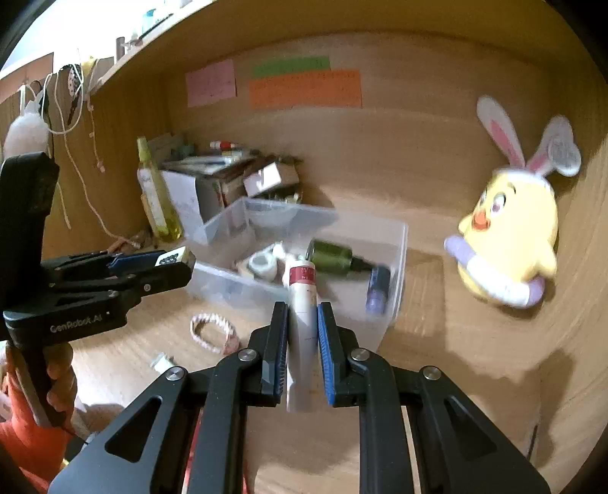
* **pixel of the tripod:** no tripod in view
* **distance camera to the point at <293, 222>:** 35.2 centimetres
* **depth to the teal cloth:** teal cloth not visible
